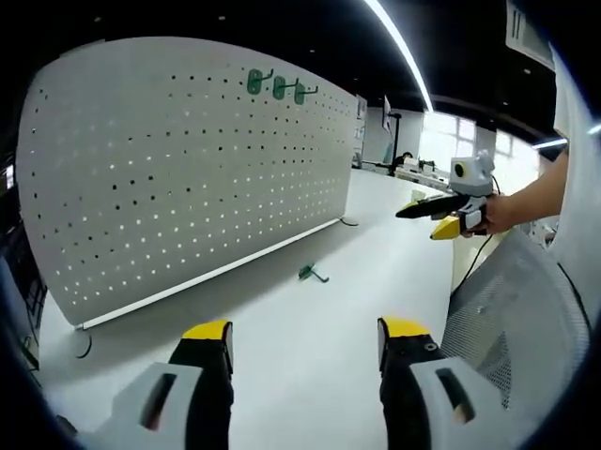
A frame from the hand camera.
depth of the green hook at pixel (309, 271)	0.34m.
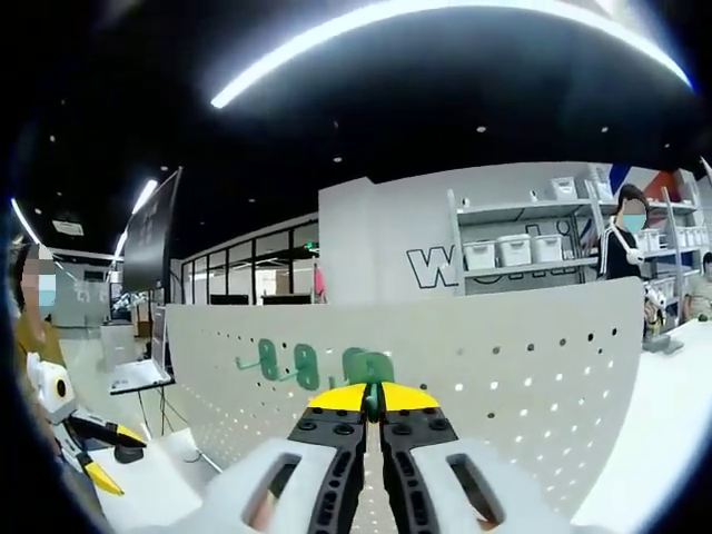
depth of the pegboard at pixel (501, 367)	0.13m.
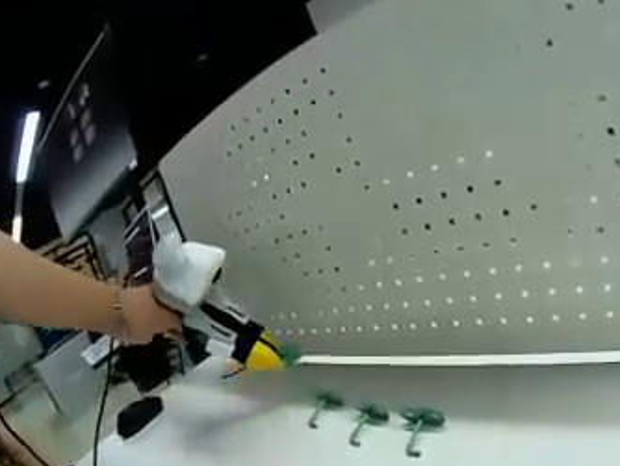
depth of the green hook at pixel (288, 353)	0.45m.
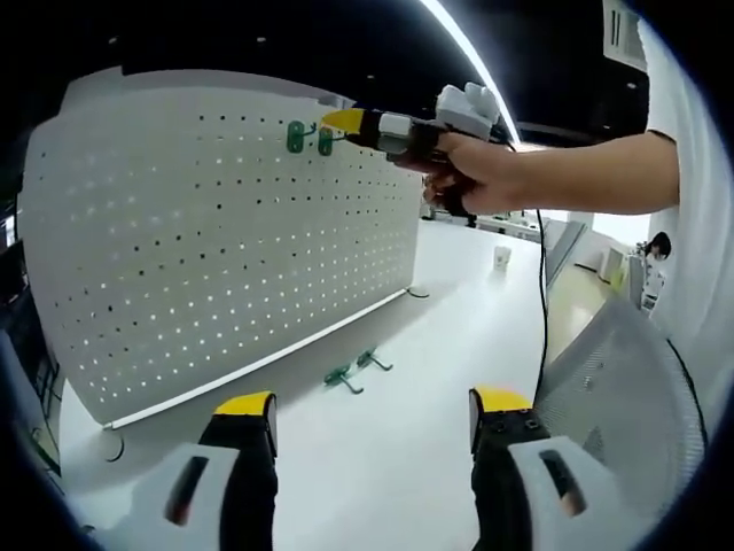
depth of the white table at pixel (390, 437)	0.23m.
